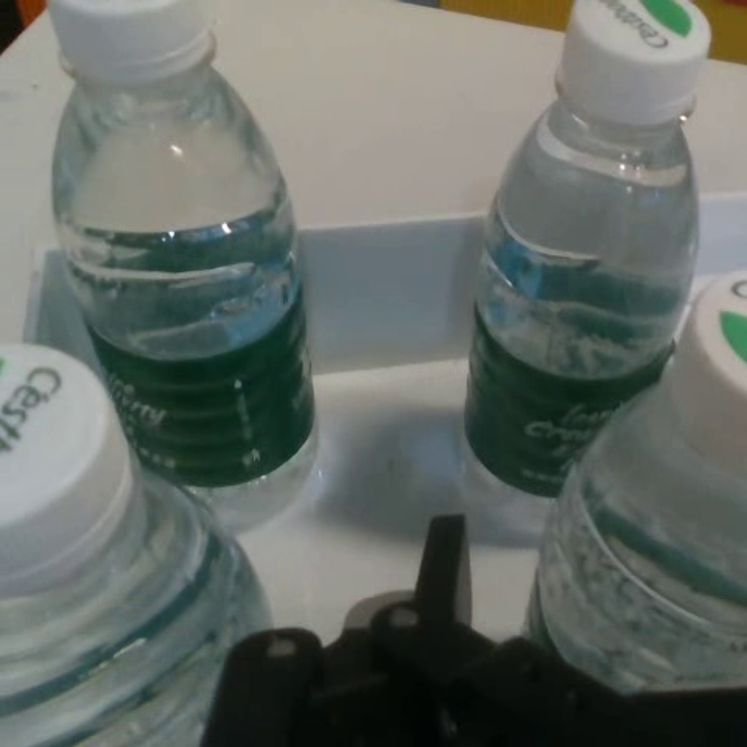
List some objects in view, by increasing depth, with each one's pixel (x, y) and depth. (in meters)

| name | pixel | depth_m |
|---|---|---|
| clear plastic water bottle | [123, 599] | 0.142 |
| clear plastic water bottle | [173, 213] | 0.222 |
| clear plastic water bottle | [589, 257] | 0.235 |

